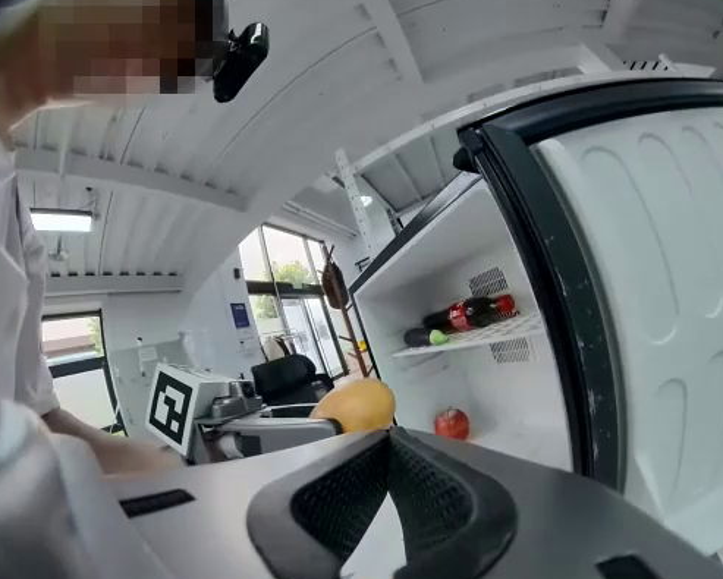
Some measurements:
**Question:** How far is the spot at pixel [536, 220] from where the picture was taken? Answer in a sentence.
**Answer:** From the look of it, the spot at pixel [536, 220] is 111 mm from the camera.

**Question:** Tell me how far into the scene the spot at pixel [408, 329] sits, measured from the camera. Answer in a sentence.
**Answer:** The spot at pixel [408, 329] has a depth from the camera of 507 mm.

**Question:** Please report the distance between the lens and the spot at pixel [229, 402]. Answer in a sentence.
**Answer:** The camera depth at the spot at pixel [229, 402] is 175 mm.

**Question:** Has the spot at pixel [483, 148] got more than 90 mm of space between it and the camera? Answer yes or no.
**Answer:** Yes

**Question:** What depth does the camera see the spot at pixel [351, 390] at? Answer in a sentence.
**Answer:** Looking through the camera, the spot at pixel [351, 390] is about 178 mm away.

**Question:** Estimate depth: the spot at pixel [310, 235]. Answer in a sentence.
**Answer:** The image puts the spot at pixel [310, 235] at a depth of 6226 mm.

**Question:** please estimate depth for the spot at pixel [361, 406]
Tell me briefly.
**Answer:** The depth of the spot at pixel [361, 406] is 165 mm.

